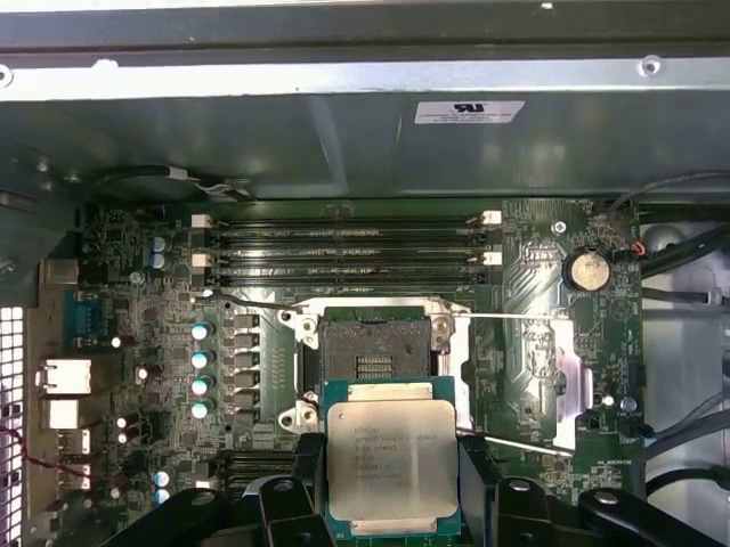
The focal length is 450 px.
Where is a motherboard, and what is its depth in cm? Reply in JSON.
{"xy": [510, 296], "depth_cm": 24.1}
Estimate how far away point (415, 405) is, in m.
0.155
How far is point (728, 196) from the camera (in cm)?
24.2
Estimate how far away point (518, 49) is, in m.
0.095
